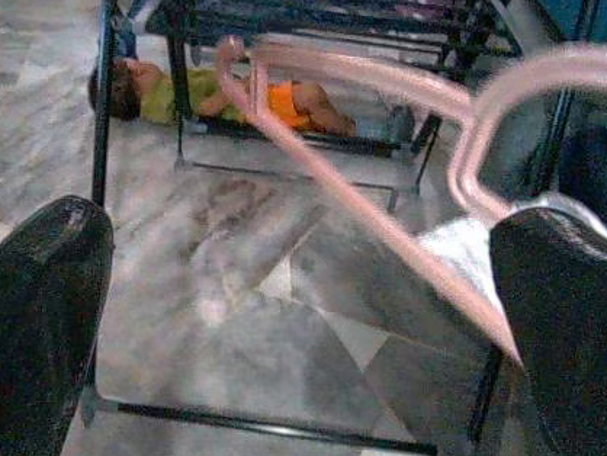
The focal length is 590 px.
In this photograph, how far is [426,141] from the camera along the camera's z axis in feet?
4.09

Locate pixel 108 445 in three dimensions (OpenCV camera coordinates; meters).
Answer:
(-0.271, 0.301, 0.810)

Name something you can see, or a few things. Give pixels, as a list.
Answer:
- person [215,95]

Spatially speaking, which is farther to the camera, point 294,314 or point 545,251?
point 294,314

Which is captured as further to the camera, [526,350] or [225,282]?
[225,282]

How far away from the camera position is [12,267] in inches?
2.72

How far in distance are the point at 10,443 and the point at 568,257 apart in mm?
73

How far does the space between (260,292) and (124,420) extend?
0.30m

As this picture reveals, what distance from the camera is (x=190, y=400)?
33.99 inches

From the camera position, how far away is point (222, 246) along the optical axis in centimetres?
106.1

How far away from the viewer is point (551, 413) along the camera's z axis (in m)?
0.09

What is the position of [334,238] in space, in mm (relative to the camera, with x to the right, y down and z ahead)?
(59, 18, 1098)

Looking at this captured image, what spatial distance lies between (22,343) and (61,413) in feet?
0.06

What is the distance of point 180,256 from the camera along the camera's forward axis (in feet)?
3.40

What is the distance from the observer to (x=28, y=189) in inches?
42.17

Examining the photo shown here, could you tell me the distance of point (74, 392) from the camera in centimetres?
8.4

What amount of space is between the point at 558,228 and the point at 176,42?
3.496 ft
